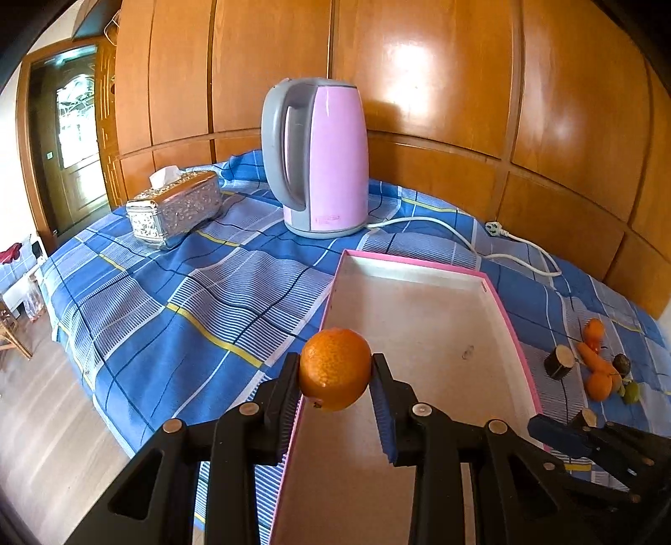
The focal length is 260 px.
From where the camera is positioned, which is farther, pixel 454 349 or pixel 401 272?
pixel 401 272

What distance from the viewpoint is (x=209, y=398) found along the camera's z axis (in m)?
0.177

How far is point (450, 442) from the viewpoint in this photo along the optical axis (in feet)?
0.200

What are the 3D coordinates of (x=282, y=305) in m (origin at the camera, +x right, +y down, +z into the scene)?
(-0.054, 0.014, 0.271)

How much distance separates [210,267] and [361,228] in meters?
0.241

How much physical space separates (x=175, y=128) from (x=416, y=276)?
88.8cm

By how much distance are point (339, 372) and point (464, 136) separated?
1.705 ft

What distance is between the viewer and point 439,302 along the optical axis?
0.280 metres

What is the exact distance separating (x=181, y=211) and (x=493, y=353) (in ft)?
1.643

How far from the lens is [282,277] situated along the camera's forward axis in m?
0.310

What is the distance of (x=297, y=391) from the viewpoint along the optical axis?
0.100m

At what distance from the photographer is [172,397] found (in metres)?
0.173

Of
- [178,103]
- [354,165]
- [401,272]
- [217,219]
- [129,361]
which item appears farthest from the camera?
[178,103]

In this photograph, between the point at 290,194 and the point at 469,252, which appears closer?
the point at 290,194

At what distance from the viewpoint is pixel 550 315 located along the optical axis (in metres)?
0.276

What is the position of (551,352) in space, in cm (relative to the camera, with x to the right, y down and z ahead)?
(25.2, 7.0, 21.1)

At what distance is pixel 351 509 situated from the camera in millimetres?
120

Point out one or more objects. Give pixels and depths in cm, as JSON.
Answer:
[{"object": "silver embossed tissue box", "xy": [176, 208], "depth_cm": 36.7}]
